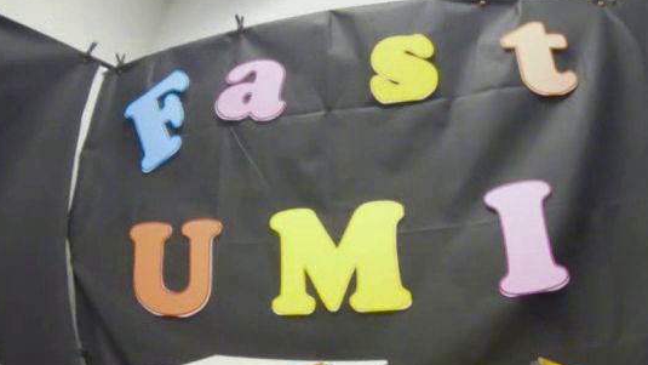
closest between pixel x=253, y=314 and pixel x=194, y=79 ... Pixel x=253, y=314
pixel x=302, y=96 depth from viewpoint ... 43.3 inches
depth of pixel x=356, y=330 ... 33.0 inches
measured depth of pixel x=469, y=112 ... 36.2 inches
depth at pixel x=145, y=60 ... 51.4 inches
